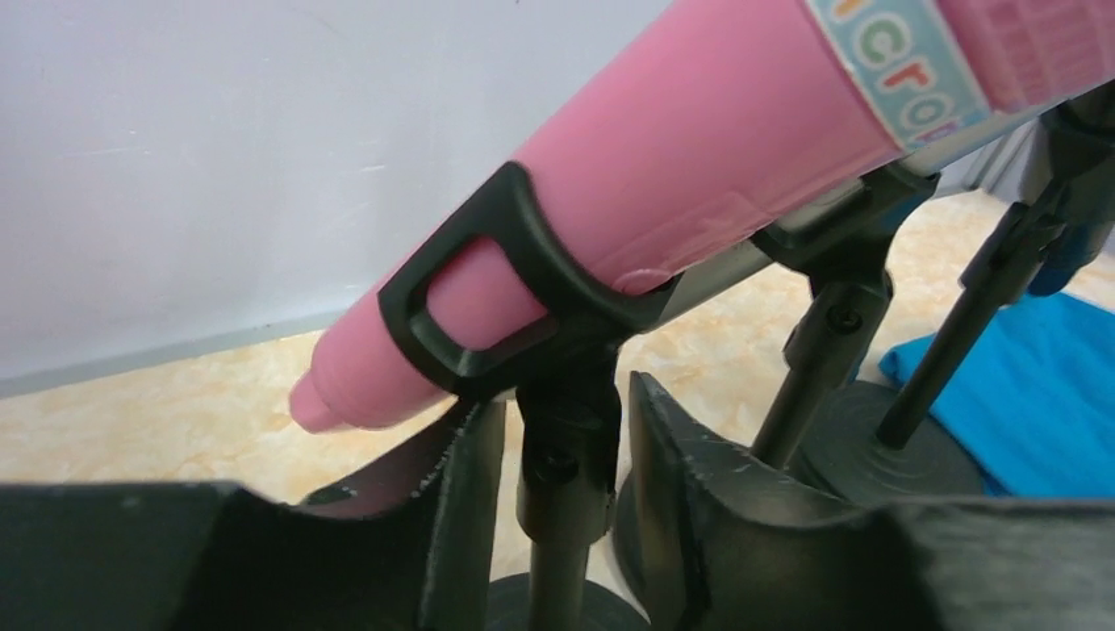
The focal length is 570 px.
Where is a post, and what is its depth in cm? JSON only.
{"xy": [567, 500], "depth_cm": 12.5}
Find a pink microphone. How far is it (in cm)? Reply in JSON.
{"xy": [684, 170], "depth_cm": 7.9}
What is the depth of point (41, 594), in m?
0.030
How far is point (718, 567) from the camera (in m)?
0.063
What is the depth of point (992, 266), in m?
0.245
